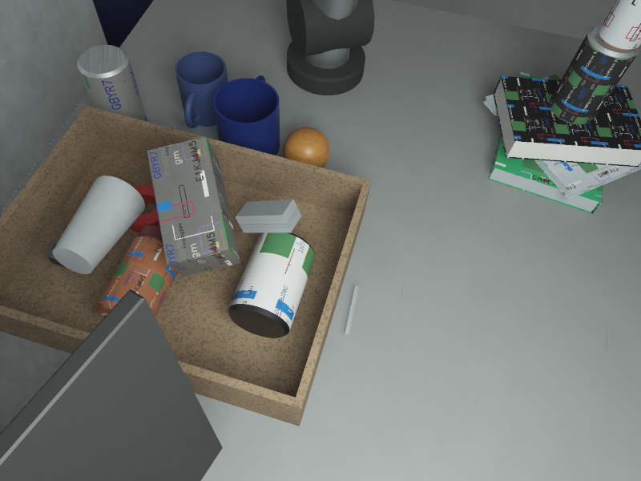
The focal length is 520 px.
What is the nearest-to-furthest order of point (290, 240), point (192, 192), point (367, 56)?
point (192, 192)
point (290, 240)
point (367, 56)

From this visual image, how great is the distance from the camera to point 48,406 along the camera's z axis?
185 millimetres

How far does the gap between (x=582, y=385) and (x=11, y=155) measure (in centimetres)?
109.0

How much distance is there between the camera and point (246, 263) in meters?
0.675

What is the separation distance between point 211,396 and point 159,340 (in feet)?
1.190

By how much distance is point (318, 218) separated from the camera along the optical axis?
0.719m

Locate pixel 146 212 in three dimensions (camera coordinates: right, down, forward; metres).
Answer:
(-0.237, -0.039, 0.708)

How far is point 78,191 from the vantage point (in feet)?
2.359

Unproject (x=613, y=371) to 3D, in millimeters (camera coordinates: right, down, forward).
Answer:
(354, 158, 629)

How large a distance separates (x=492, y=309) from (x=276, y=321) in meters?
0.283

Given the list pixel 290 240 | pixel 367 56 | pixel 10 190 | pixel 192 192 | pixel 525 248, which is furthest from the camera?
pixel 10 190

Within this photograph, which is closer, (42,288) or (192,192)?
(192,192)

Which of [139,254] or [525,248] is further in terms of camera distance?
[525,248]

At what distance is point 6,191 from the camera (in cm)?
106.4

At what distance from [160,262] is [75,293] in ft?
0.414

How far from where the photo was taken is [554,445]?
57.9cm

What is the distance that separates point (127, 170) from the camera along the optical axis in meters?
0.744

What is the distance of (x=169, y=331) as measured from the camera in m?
0.620

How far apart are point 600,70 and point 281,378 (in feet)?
1.813

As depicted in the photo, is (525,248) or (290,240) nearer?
(290,240)

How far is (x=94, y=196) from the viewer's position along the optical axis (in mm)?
613

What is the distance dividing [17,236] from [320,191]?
37.9 centimetres

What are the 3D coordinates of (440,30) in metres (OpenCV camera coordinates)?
(0.222, -0.389, 0.963)
